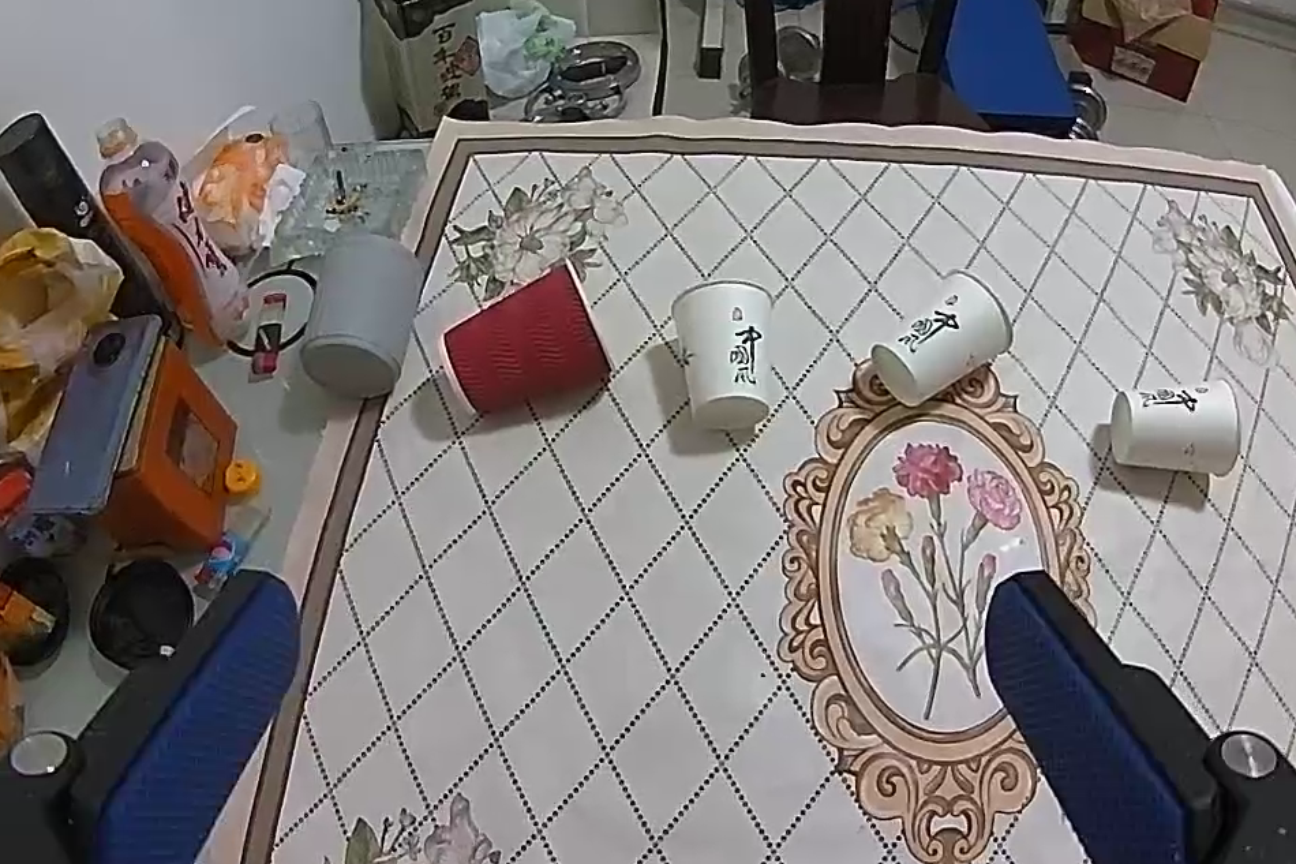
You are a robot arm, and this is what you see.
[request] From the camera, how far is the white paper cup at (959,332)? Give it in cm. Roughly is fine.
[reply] Around 56 cm
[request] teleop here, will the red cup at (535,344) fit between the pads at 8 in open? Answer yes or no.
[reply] Yes
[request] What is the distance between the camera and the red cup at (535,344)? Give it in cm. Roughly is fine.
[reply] Around 57 cm
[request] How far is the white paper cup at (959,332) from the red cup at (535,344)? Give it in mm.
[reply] Around 298 mm
